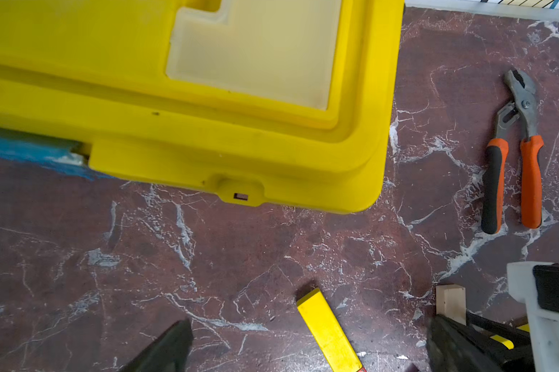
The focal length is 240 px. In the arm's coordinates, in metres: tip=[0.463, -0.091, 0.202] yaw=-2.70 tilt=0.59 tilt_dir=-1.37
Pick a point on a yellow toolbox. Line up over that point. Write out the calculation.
Yellow toolbox: at (187, 90)
Spot straight below the gripper: (283, 257)
Offset right in the picture ≈ -0.049 m
Offset up in the picture ≈ 0.091 m
Picture right, in the arm's axes = (cos(yaw), sin(yaw)) = (cos(-2.70), sin(-2.70)) = (-0.904, -0.427)
Picture up, in the arm's axes = (-sin(yaw), cos(yaw)) = (0.427, -0.904)
Move = offset right * picture right + offset up * picture up = -0.049 * (-0.904, -0.427) + 0.091 * (0.427, -0.904) = (0.083, -0.061) m
New position = tip + move = (0.463, -0.091) + (0.083, -0.061) = (0.546, -0.152) m
Distance to move = sqrt(0.083^2 + (-0.061)^2) = 0.103 m
Already lined up (within 0.02 m)? 0.103 >= 0.02, so no
